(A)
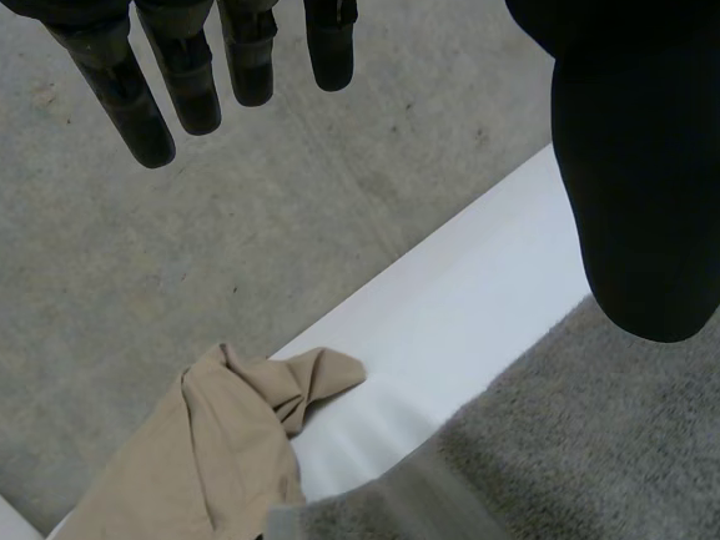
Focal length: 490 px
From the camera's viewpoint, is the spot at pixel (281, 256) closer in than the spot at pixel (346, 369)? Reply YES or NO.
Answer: NO.
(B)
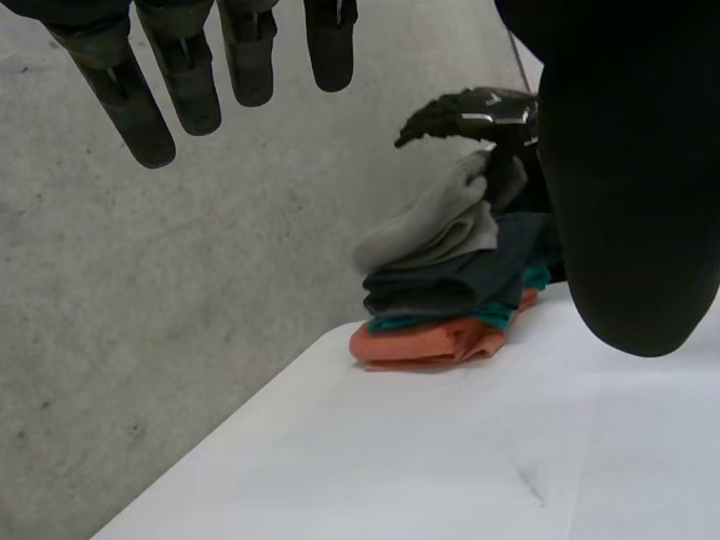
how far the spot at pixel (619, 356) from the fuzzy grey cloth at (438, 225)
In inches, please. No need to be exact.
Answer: Roughly 9 inches.
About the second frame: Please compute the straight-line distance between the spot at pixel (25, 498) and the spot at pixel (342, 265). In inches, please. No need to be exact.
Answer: Roughly 27 inches.
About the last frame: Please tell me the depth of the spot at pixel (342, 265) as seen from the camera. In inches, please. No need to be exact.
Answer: Roughly 42 inches.
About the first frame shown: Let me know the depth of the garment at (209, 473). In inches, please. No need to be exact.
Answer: Roughly 13 inches.
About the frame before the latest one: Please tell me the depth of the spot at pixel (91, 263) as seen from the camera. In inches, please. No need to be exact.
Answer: Roughly 23 inches.
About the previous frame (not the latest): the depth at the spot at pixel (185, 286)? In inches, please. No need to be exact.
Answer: Roughly 24 inches.
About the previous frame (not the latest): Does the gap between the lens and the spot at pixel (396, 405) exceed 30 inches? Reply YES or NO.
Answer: NO.
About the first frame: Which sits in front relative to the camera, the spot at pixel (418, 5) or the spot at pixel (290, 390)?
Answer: The spot at pixel (290, 390).
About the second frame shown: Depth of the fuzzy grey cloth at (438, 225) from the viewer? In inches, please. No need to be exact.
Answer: Roughly 23 inches.
